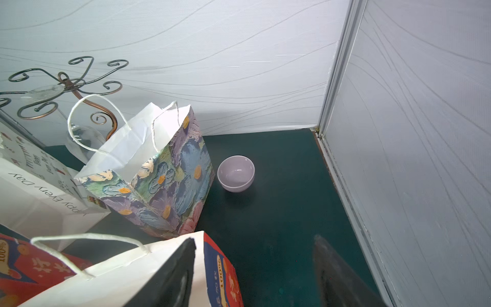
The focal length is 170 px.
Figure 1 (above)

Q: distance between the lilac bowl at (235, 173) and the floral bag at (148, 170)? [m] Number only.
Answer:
0.303
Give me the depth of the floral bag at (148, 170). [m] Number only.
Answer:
0.304
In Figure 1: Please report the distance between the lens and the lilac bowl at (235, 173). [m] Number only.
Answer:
0.575
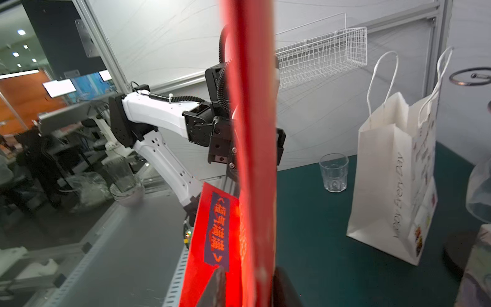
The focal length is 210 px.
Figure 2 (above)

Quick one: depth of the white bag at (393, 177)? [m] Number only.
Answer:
0.396
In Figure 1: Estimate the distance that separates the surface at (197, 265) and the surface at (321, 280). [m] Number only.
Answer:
0.186
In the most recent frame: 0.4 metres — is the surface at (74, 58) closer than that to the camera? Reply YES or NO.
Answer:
NO
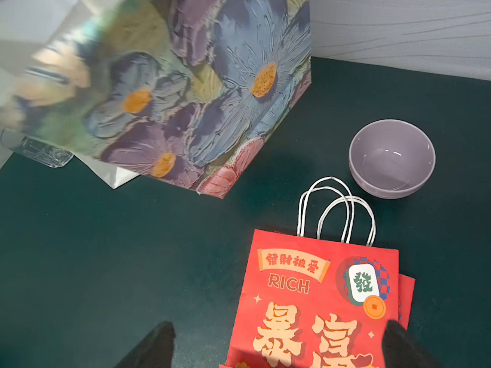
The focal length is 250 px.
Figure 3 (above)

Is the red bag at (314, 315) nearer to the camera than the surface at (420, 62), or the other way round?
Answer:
red bag at (314, 315)
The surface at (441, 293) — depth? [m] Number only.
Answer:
0.306
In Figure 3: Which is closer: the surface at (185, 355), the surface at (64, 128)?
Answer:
surface at (64, 128)
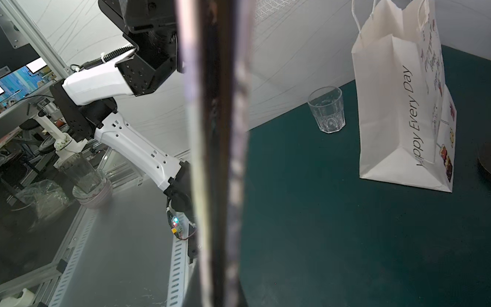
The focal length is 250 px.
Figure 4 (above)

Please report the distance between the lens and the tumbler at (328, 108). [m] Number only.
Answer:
0.658
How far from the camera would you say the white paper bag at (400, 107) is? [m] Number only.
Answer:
0.445
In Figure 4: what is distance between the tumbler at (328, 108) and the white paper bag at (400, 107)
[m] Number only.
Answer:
0.221
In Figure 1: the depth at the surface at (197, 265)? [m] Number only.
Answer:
0.219
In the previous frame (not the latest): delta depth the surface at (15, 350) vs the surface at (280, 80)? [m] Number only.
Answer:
0.138
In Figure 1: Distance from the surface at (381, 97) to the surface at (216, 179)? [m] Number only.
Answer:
0.511
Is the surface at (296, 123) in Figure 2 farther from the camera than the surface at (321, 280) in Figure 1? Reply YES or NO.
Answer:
YES
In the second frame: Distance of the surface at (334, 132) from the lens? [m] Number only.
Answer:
0.788
